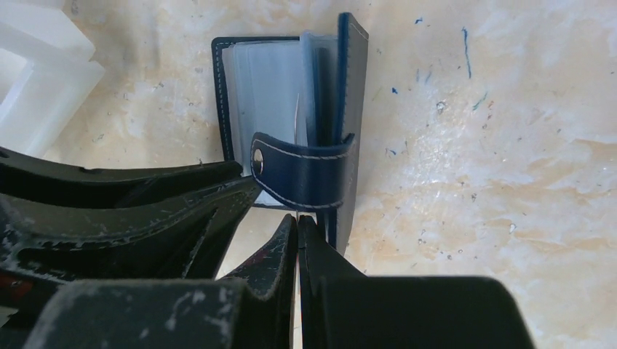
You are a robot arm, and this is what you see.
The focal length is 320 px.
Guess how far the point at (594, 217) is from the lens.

171 millimeters

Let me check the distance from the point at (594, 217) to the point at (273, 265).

188 millimeters

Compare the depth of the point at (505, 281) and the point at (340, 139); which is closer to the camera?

the point at (340, 139)

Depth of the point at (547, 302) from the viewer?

194 millimeters

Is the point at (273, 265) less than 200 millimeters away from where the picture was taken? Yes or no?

yes

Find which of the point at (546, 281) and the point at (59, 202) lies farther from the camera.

the point at (546, 281)

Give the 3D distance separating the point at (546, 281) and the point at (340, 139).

172 millimeters

